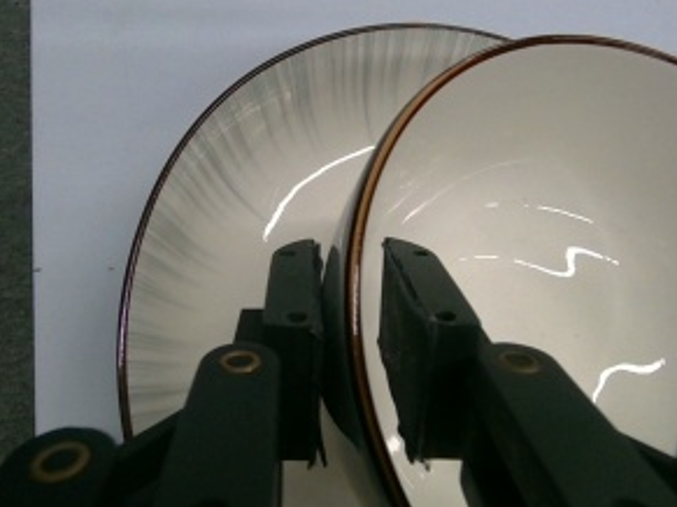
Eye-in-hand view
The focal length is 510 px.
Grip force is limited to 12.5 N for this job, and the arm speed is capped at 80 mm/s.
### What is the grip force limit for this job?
12.5 N

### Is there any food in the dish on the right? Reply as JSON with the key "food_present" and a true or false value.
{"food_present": false}

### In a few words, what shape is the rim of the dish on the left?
Round, a circular curve

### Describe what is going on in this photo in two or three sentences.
A dark two-fingered gripper is reaching over the edge of a glossy, pale bowl with a brown rim, with one finger on each side of the rim. The bowl sits over a wider pale dish with a thin dark rim. Both are on a plain light surface.

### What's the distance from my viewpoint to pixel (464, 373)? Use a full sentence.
The camera sees pixel (464, 373) at a depth of 2.8 inches.

